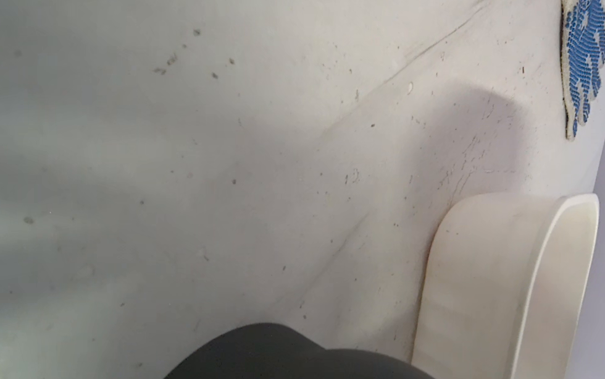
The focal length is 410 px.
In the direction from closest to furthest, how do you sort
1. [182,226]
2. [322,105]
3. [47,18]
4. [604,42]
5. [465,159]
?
1. [47,18]
2. [182,226]
3. [322,105]
4. [465,159]
5. [604,42]

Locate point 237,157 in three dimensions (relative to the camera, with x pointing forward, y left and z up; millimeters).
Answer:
(145, 21, 10)

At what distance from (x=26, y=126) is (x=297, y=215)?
9.2 cm

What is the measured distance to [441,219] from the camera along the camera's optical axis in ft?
0.841

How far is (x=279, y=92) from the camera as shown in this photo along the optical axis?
152mm

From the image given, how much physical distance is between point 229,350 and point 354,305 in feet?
0.253

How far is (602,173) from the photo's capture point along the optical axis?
0.625 metres

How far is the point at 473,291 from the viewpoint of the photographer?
21.8cm

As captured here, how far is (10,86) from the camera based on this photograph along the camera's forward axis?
3.98 inches

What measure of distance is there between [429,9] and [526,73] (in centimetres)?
15.3

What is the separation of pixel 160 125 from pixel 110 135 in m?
0.014

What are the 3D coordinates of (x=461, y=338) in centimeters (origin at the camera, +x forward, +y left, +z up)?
(22.2, -9.0, -7.9)

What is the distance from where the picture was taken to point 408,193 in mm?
225

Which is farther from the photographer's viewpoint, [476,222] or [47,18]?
[476,222]

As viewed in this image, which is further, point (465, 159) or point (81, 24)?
point (465, 159)

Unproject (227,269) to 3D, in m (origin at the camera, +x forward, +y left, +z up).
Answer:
(0.150, 0.026, -0.027)

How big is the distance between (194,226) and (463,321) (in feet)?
0.528

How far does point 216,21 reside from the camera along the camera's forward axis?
0.432 feet

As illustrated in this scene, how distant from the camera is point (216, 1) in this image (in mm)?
131

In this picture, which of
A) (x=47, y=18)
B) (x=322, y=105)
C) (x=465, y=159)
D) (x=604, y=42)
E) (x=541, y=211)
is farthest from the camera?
(x=604, y=42)

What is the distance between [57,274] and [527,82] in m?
0.330

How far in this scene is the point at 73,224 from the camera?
0.376 feet

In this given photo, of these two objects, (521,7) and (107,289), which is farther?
(521,7)
